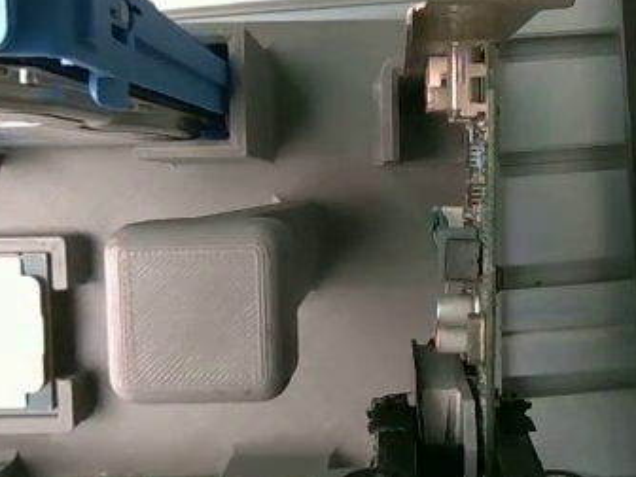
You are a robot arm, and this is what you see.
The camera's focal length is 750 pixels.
Input: Please report the distance between the lens and the grey tray located at (343, 127).
Output: 256 millimetres
Input: Of the spot at (48, 334) and the spot at (400, 74), which has the smaller depth?
Output: The spot at (400, 74)
Input: the depth at the spot at (78, 464)?
Output: 274 millimetres
Input: If I'm looking through this camera, how far away is the spot at (159, 311)?
Output: 121 millimetres
Input: Not the pixel distance, the real one: how far is the grey tray located at (343, 127) from the spot at (38, 385)?
Output: 131 millimetres
Input: How far is the spot at (4, 167) from me, looking through this camera?
Output: 269 millimetres
Input: Estimate the distance from the camera to the spot at (19, 428).
Output: 263 millimetres
